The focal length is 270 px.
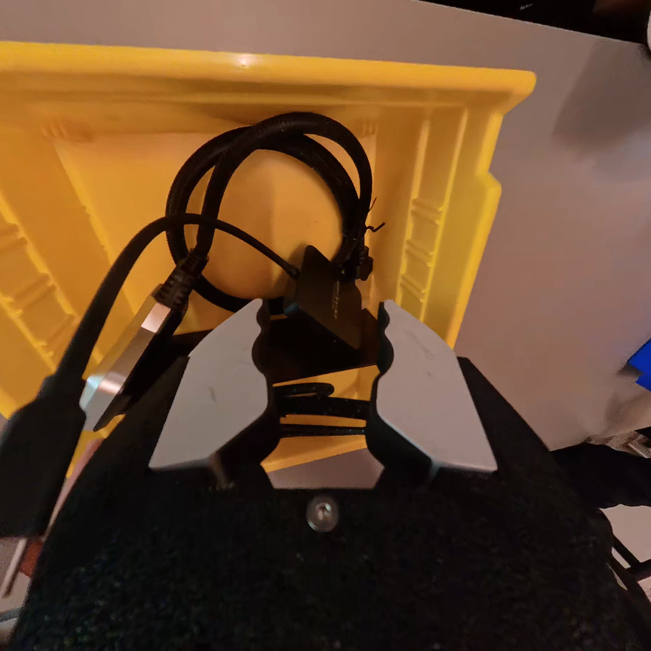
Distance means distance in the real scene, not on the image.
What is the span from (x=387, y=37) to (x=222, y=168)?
0.427 feet

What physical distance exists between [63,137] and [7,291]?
0.299 feet

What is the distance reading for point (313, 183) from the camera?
0.18 meters

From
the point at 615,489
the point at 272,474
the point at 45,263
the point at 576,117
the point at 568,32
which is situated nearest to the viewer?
the point at 45,263

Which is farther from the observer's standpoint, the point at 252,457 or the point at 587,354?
the point at 587,354

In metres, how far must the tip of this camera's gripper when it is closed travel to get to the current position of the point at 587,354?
0.46

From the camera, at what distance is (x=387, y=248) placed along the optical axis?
0.637 ft

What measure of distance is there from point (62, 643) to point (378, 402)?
0.07m

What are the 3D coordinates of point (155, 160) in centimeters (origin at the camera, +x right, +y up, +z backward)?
(-9.9, 9.7, -16.0)

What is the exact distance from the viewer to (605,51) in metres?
0.19

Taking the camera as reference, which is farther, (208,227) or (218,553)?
(208,227)

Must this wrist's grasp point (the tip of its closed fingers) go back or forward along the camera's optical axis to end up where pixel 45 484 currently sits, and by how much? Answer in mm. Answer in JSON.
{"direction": "back", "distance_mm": 94}

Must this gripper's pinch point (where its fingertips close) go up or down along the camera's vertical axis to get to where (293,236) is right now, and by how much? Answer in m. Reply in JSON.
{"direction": "up", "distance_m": 0.054}

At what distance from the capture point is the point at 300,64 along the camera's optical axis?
7.8cm

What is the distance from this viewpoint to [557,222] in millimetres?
257

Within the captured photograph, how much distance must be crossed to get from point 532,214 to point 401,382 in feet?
0.85

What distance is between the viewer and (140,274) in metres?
0.19

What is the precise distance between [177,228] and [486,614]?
0.605ft

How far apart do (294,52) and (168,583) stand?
0.22m

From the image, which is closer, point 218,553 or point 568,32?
point 218,553

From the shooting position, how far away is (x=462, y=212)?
129 millimetres

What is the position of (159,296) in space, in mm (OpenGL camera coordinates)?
(-87, 15, -143)

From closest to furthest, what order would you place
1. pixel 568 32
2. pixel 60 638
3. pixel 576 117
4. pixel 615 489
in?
pixel 60 638
pixel 568 32
pixel 576 117
pixel 615 489

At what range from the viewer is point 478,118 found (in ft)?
0.36

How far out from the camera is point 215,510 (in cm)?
4.9

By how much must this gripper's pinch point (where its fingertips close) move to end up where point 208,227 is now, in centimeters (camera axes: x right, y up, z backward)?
(-5.8, 3.8, 0.8)

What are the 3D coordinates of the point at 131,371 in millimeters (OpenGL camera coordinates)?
(-90, -21, -126)
